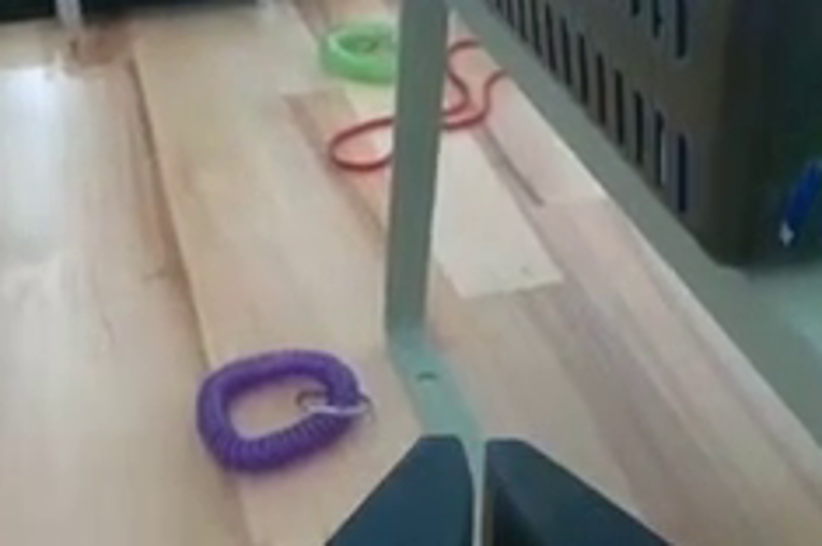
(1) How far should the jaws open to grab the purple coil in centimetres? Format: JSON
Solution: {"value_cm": 5.3}
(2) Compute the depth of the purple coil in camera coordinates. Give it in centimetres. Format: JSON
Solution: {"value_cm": 34.4}
